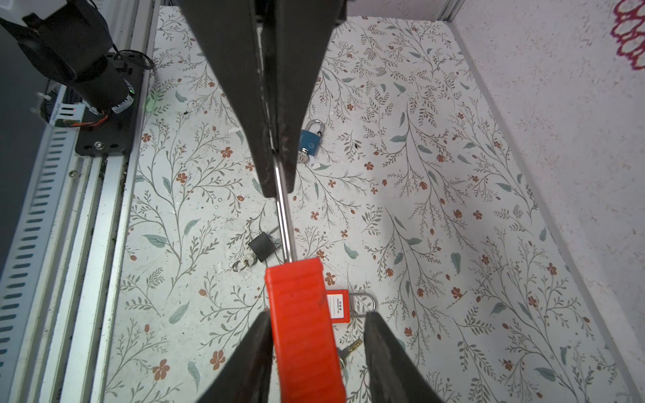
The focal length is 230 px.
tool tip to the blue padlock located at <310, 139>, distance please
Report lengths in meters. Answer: 0.335 m.
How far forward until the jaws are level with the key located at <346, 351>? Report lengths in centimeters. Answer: 11.9 cm.
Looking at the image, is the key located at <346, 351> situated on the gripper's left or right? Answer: Right.
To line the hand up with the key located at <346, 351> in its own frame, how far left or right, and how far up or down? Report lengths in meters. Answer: Right by 0.037 m; down by 0.223 m.
